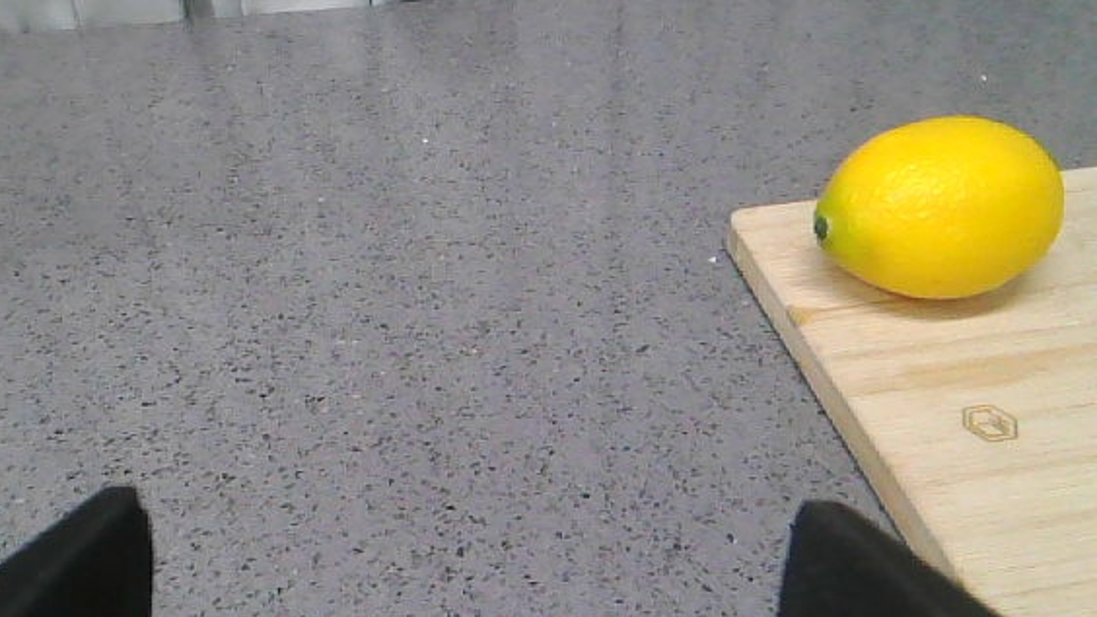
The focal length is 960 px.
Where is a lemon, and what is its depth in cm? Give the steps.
Pixel: (942, 205)
Opposite edges: (939, 117), (939, 298)
Size in the image = 298 - 117 = 181 px
True size ≈ 6.4 cm
Distance from the camera = focal length × true size / size in the image = 960 × 6.4 / 181 = 33.9 cm
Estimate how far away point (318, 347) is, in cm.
38.2
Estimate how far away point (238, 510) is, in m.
0.32
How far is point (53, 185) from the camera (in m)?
0.49
